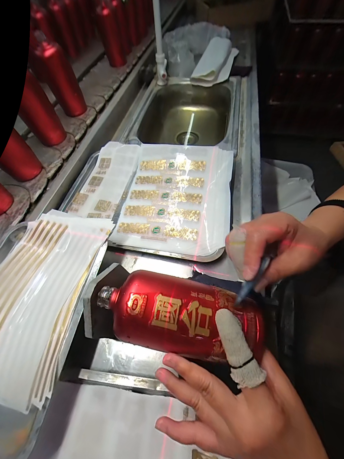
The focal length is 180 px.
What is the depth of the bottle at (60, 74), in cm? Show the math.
Opposite edges: (42, 40), (78, 116)
Physical size: about 25.1 cm
Size in pixels = sqrt((78 - 42)^2 + (116 - 40)^2) = 84 px
Depth = focal length * physical size / size in pixels = 180 * 25.1 / 84 = 53.8 cm
